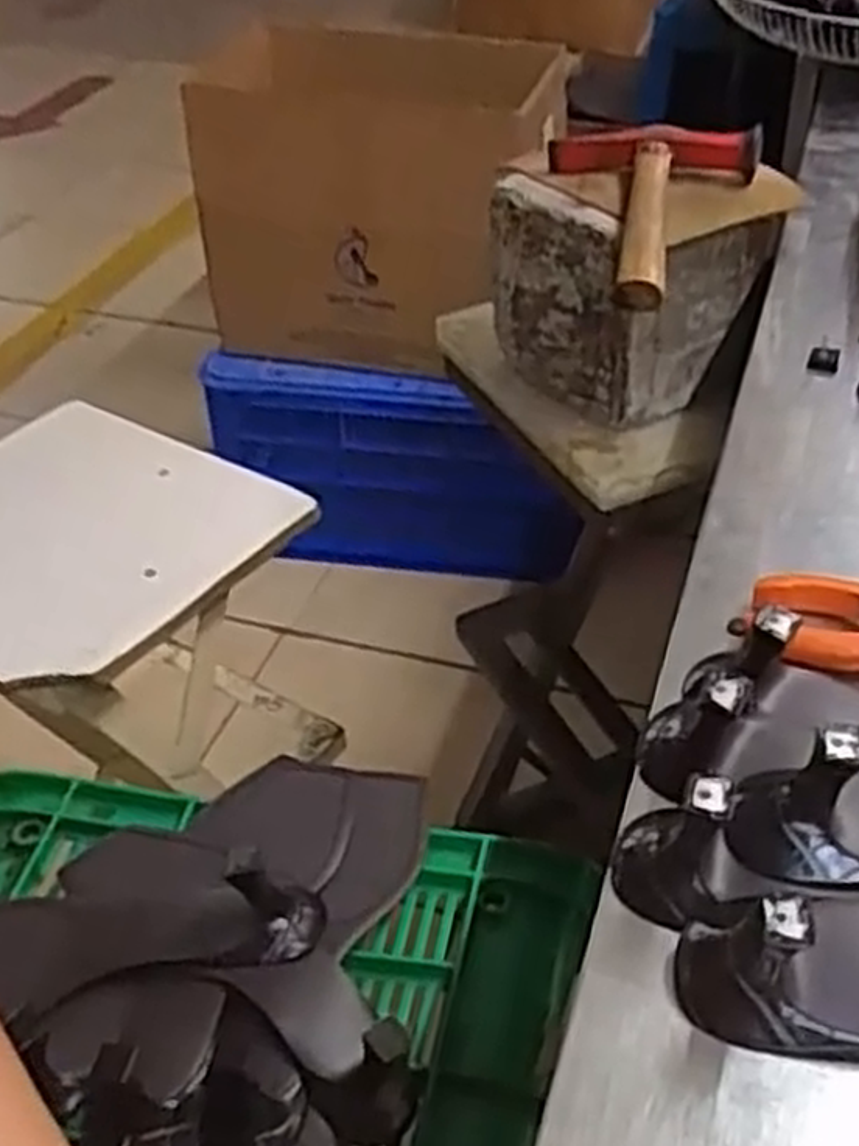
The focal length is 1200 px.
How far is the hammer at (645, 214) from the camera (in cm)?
78.3
